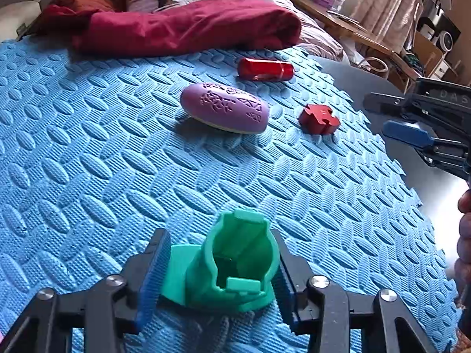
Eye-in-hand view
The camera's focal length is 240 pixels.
**closer to camera: the dark red cloth at column 218, row 22 or the purple toy at column 227, row 108?**
purple toy

**What's your best estimate of how long the purple toy at column 227, row 108 is in m?**
0.071

